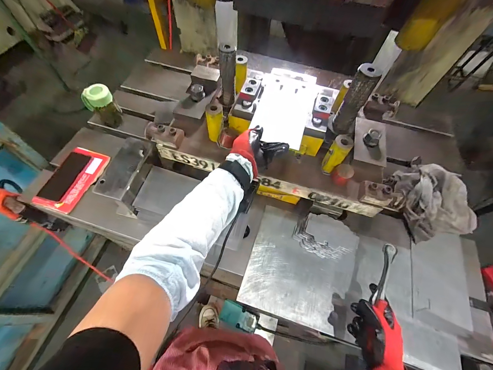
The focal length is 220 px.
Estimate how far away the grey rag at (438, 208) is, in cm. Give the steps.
Edge pixels: (420, 164), (446, 232)
Physical size ≈ 21.1 cm
Apparent size = √((446 - 420)² + (232 - 164)²) = 73 px
Distance from the camera = focal length × physical size / apparent size = 220 × 21.1 / 73 = 63.6 cm
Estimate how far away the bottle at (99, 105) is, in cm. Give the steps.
Edge pixels: (91, 84), (116, 128)
Physical size ≈ 16.2 cm
Apparent size = √((116 - 91)² + (128 - 84)²) = 51 px
Distance from the camera = focal length × physical size / apparent size = 220 × 16.2 / 51 = 69.9 cm
